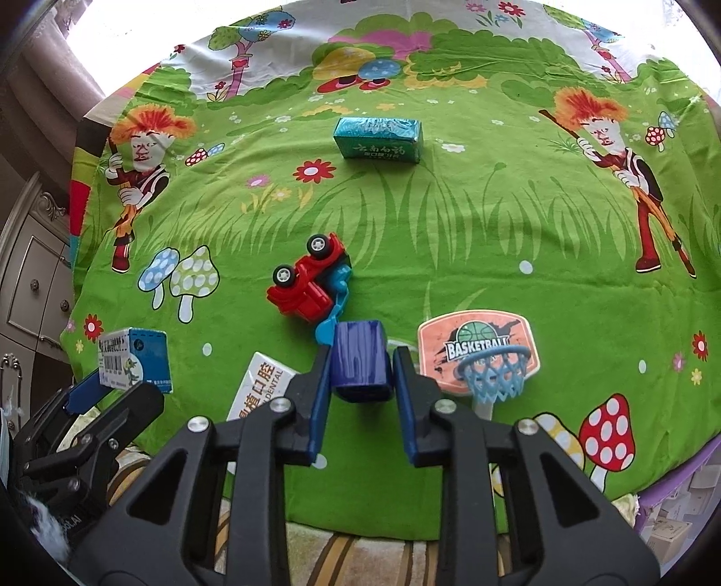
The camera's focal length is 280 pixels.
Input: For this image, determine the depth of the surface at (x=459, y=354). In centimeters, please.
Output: Somewhere near 13.3 cm.
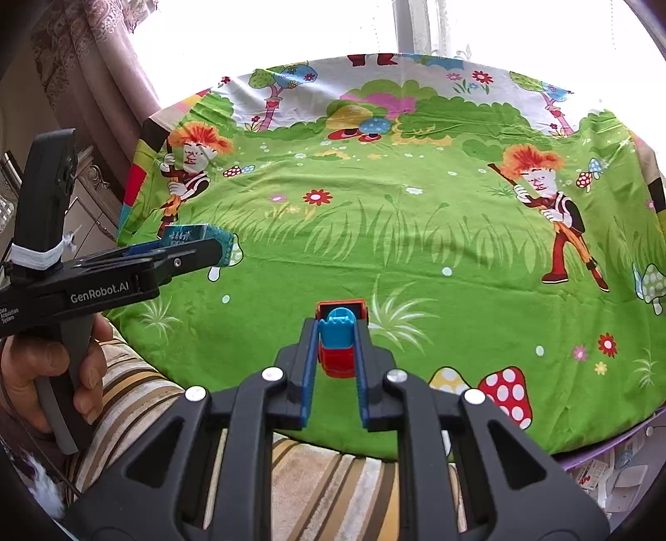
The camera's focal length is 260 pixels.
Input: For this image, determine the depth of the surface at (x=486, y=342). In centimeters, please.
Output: Somewhere near 18.5 cm.
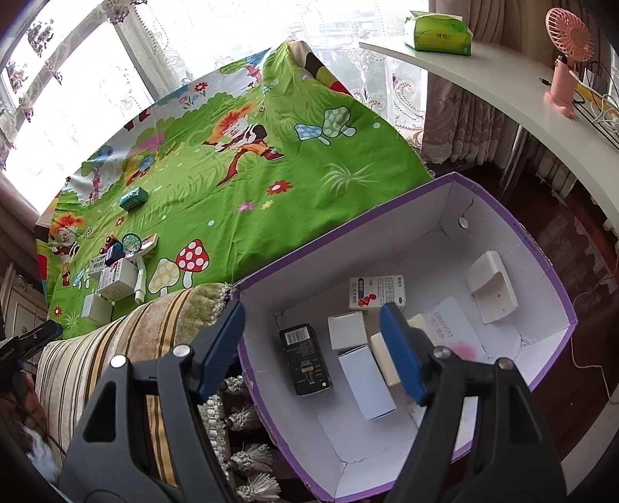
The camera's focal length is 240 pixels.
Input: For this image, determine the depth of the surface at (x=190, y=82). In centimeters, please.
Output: Somewhere near 52.3 cm.
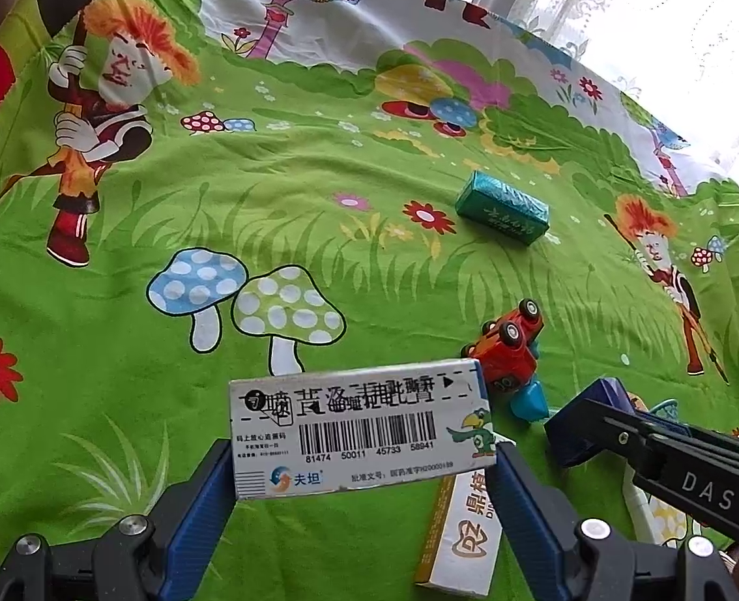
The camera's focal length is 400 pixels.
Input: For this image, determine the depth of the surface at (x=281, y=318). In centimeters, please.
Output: Somewhere near 19.9 cm.
